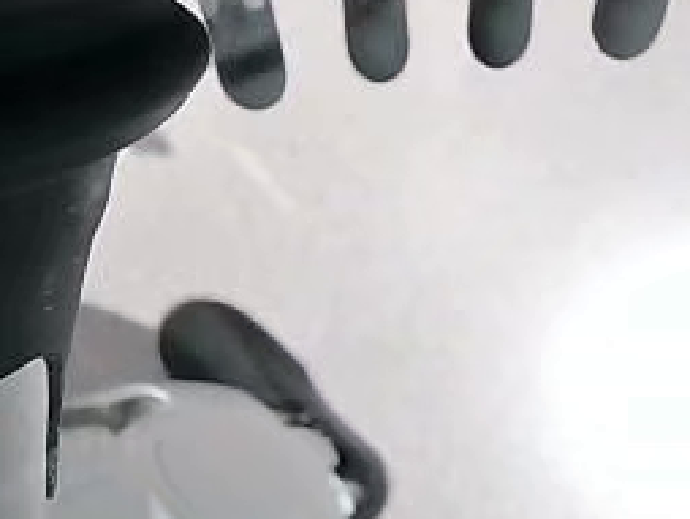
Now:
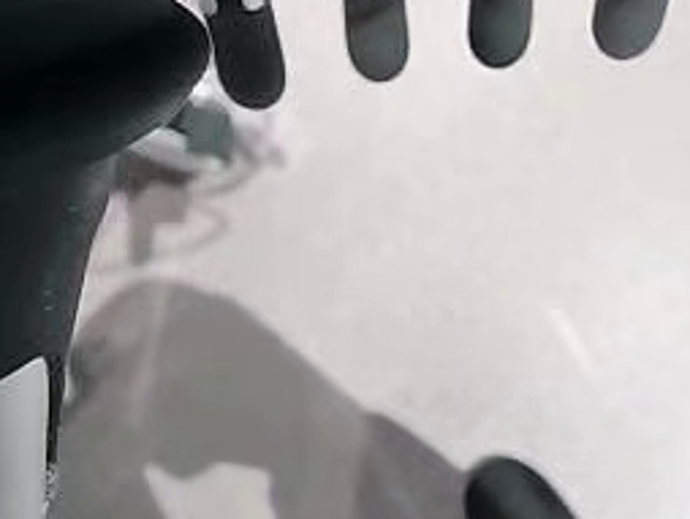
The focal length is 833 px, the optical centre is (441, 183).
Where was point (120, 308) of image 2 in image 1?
out of view
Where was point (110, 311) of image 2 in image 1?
out of view
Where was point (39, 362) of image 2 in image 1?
on the gripper
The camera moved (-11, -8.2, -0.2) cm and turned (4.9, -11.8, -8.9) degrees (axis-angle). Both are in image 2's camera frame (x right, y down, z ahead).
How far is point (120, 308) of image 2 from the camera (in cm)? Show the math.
In image 1: out of view, so can't triangulate
Depth ~ 72.0 cm
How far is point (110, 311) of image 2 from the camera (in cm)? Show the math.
In image 1: out of view, so can't triangulate
Depth ~ 72.1 cm
